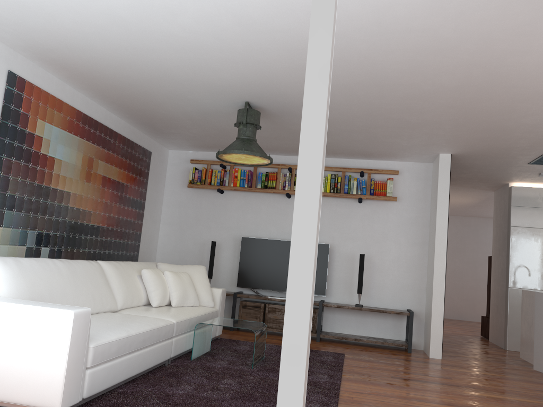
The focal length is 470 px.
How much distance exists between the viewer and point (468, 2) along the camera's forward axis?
2652 millimetres

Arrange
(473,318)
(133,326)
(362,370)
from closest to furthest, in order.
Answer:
(133,326)
(362,370)
(473,318)

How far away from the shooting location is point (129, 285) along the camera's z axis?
4404 mm

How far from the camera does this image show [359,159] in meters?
6.63

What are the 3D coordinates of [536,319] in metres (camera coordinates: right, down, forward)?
(3.12, 1.36, 5.52)

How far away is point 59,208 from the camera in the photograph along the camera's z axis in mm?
4631

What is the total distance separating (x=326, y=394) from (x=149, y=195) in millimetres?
4064

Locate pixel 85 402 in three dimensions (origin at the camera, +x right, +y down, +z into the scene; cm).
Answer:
(-109, 117, 275)

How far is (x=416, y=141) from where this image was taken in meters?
5.48

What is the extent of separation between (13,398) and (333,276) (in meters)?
4.55

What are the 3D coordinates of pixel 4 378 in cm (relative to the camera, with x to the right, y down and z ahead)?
(-145, 95, 256)

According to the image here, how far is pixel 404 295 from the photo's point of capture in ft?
20.6

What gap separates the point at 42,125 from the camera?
14.1 ft

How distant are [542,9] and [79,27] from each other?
3019mm

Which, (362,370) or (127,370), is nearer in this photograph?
(127,370)

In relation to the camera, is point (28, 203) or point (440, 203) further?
point (440, 203)

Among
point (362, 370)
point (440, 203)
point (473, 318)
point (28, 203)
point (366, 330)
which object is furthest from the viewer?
point (473, 318)

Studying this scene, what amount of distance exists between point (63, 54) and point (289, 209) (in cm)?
369

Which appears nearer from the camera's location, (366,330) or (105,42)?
(105,42)

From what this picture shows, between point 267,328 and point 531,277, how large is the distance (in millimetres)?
3986

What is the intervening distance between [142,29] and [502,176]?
5643 millimetres

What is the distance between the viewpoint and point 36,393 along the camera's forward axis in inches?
99.0

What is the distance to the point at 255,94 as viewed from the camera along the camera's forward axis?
444 centimetres
